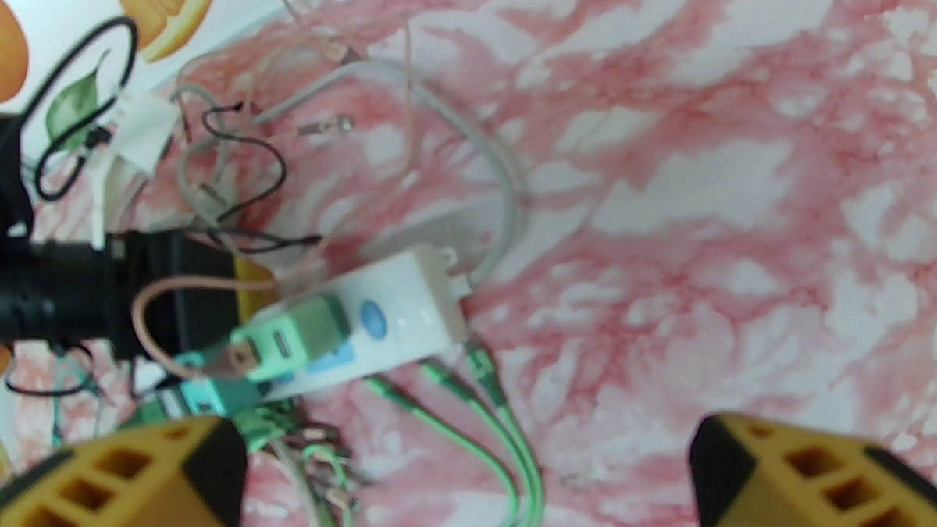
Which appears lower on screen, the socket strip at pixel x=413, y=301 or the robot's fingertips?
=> the robot's fingertips
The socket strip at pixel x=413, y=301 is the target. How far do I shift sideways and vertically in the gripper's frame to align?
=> left by 1 inch, down by 3 inches
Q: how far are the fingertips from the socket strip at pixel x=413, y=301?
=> 6 inches
